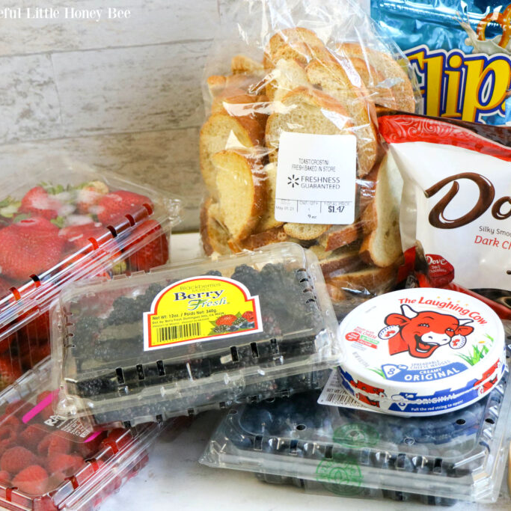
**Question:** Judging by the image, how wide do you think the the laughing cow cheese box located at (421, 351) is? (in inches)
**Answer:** 4.2 inches

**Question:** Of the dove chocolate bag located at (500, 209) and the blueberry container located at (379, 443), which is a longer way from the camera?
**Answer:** the dove chocolate bag

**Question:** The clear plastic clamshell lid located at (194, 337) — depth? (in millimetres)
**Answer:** 737 millimetres

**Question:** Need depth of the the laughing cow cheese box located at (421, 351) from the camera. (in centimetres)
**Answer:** 75.6 centimetres

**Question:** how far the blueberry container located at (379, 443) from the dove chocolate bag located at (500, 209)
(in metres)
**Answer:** 0.216 metres

